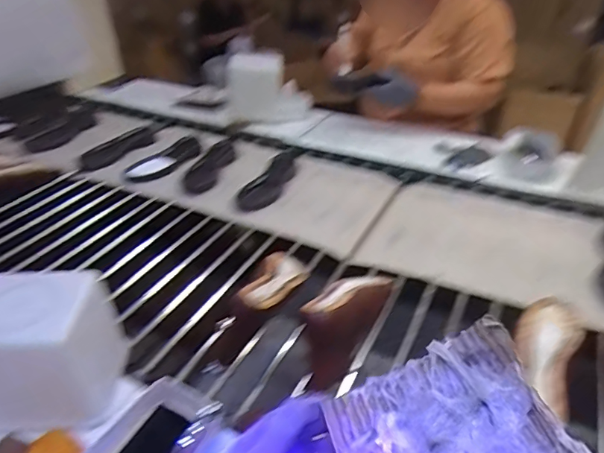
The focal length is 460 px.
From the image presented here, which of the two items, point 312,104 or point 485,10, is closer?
point 485,10

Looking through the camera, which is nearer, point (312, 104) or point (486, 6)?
point (486, 6)

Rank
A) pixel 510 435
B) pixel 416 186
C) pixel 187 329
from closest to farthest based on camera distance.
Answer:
pixel 510 435, pixel 187 329, pixel 416 186

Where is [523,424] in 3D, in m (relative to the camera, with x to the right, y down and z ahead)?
(0.139, 0.124, 0.285)

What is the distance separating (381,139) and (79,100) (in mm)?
1272

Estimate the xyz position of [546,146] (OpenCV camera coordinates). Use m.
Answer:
(0.671, -0.220, 1.250)

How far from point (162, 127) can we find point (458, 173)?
97.1 cm

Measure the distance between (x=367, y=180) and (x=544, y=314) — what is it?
611mm

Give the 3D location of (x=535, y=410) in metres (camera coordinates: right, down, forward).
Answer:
(0.144, 0.114, 0.283)

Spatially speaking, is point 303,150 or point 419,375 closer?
point 419,375

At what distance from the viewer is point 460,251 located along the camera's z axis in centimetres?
94.6

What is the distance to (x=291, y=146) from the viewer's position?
1368mm

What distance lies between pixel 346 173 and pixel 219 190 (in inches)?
13.59

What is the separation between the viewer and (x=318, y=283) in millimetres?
901

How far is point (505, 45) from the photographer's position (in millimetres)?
1259

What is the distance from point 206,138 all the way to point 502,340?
4.102ft

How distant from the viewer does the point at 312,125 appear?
4.716ft

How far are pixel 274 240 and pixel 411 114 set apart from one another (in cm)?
69.3

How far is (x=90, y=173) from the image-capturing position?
128.6 centimetres

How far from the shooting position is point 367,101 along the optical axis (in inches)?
55.05

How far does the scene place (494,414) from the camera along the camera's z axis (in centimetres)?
29.5

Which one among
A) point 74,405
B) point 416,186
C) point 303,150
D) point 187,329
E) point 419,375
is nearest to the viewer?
point 419,375

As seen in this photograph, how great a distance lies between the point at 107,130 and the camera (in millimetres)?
1545
